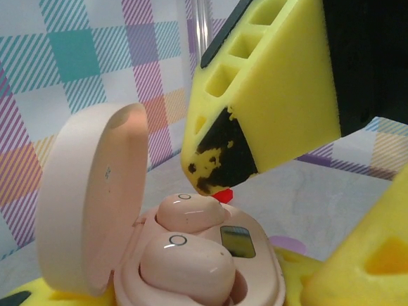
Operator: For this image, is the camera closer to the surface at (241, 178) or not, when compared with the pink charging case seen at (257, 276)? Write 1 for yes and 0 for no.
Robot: 0
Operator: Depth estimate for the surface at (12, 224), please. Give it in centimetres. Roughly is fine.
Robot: 48 centimetres.
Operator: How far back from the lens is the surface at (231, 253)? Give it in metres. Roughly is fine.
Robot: 0.07 metres.
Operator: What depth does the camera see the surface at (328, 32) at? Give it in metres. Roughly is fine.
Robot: 0.08 metres.
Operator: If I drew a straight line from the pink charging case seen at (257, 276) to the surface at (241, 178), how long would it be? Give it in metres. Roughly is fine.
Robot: 0.03 metres.
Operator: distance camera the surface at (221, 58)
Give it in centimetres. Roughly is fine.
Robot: 8 centimetres.
